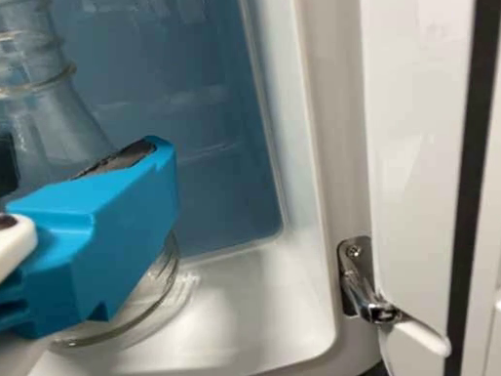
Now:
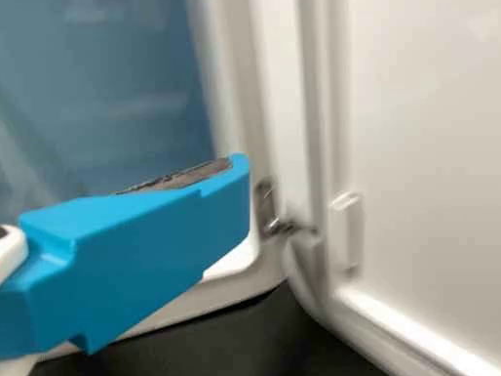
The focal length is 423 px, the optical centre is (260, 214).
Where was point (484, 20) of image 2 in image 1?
out of view
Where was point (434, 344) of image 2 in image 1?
out of view
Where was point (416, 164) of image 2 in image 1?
out of view
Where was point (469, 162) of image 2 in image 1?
out of view
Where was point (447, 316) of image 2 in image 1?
out of view
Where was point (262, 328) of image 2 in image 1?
out of view
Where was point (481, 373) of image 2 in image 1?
out of view
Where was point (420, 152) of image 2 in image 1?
out of view
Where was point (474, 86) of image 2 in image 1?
out of view
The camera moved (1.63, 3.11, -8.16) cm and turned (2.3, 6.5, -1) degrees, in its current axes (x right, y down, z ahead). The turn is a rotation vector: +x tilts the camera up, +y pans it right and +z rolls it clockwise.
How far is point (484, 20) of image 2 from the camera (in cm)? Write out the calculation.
Same point in image 1: out of view, so can't triangulate
Estimated depth ≈ 11.6 cm
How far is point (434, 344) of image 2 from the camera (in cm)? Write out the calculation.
Same point in image 1: out of view, so can't triangulate
Estimated depth ≈ 17.1 cm
